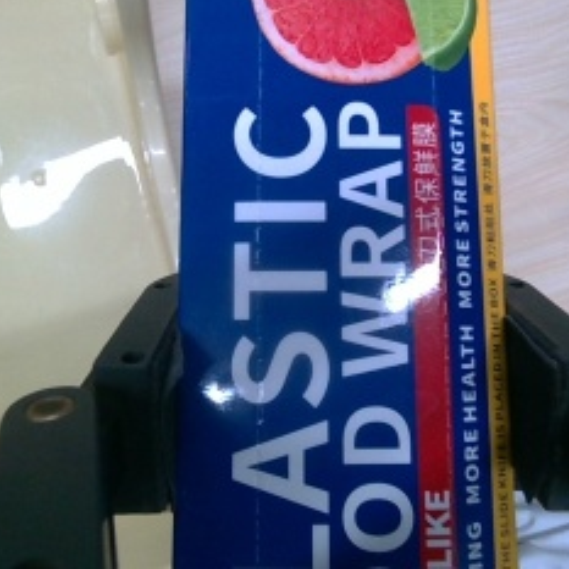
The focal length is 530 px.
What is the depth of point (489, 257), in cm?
8.7
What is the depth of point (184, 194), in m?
0.087
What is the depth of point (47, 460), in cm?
5.8
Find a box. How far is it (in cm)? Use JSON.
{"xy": [345, 472], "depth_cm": 8.1}
